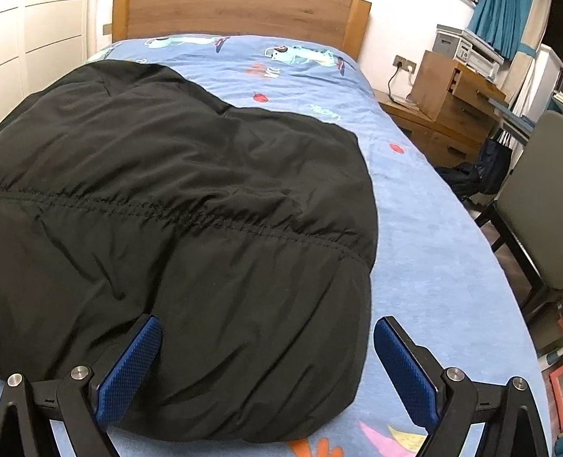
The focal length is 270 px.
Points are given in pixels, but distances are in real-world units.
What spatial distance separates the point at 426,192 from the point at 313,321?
423 millimetres

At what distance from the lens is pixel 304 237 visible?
15.7cm

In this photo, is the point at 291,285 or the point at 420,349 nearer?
the point at 420,349

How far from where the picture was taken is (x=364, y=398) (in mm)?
174

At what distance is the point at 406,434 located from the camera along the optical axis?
0.498 ft

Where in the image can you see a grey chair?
(546, 194)

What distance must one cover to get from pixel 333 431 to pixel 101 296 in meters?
0.182

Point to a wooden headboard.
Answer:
(236, 6)

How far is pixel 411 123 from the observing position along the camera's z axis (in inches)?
51.12

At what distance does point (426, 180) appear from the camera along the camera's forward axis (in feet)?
1.604

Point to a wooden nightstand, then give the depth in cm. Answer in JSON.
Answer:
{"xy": [447, 95], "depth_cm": 114.6}

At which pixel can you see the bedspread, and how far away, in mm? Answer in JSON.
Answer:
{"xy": [434, 250], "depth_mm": 326}

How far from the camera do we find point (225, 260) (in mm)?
138

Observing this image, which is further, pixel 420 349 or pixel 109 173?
pixel 109 173

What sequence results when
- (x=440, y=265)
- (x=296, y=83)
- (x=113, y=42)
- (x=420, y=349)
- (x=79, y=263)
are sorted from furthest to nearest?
(x=113, y=42) → (x=296, y=83) → (x=440, y=265) → (x=79, y=263) → (x=420, y=349)

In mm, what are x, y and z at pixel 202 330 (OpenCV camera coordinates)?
(-39, 50, 119)

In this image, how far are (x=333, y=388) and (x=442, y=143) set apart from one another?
1.688m

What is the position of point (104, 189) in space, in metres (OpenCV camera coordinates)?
(-0.099, -0.023, 0.123)

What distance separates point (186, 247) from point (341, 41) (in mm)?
1660

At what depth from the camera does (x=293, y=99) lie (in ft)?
2.200

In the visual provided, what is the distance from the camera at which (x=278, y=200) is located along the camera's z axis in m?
0.159
